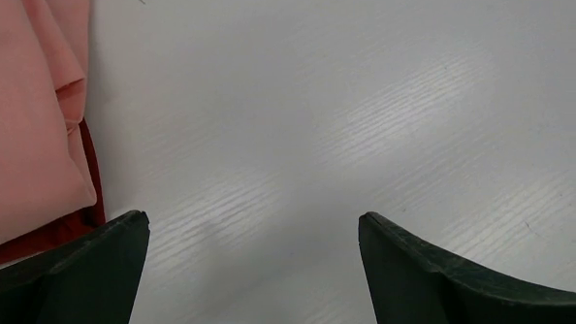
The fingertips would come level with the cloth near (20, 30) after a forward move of 0.096 m.
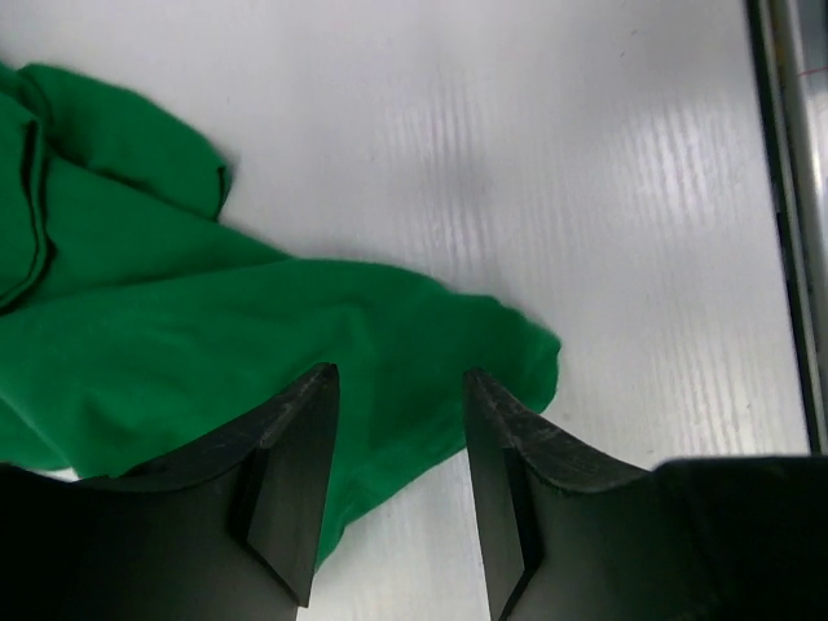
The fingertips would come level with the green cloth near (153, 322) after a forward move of 0.044 m.
